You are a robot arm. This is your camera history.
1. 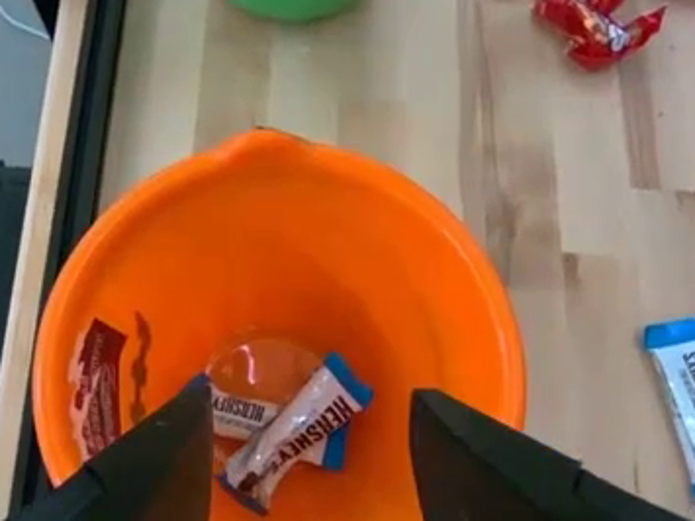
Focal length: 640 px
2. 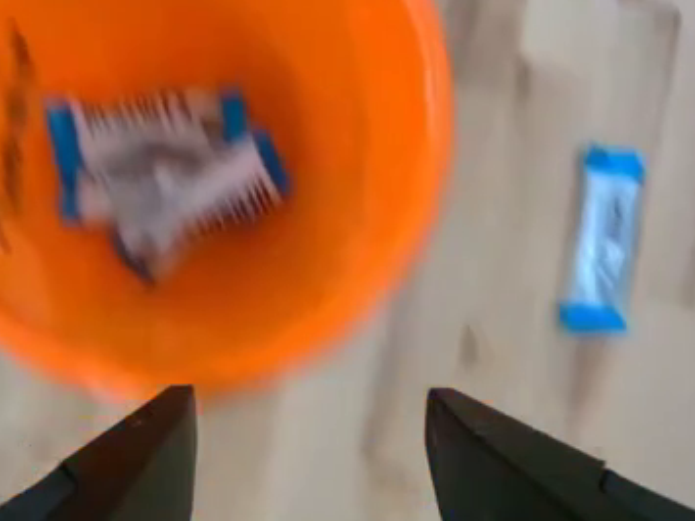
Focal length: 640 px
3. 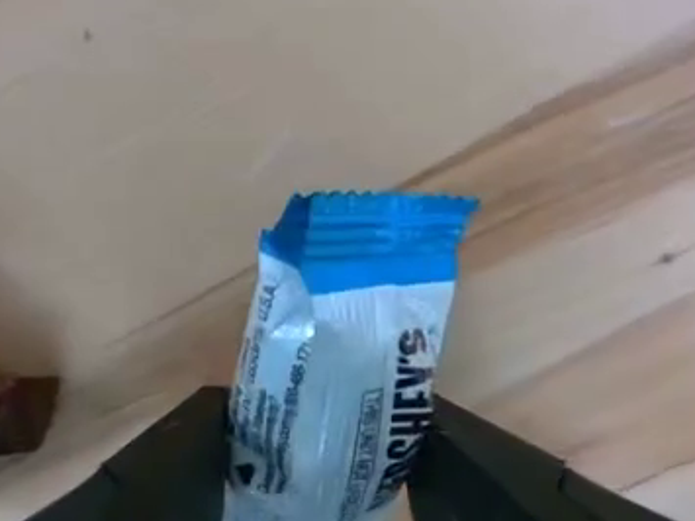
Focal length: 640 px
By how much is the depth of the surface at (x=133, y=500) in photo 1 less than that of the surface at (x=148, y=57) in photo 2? 21.1 centimetres
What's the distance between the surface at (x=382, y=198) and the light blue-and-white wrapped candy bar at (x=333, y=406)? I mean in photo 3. Around 2.7 centimetres
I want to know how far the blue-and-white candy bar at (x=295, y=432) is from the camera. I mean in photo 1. Around 29.5 centimetres
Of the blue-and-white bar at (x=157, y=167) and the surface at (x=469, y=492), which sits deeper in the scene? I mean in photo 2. The blue-and-white bar at (x=157, y=167)
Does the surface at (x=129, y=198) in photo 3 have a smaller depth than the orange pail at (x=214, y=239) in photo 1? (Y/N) Y
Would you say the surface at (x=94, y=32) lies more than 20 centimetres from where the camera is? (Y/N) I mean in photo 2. Y
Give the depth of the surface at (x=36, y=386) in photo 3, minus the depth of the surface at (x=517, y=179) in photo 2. -26.0 centimetres
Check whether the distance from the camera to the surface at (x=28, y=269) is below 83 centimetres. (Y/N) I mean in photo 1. Y
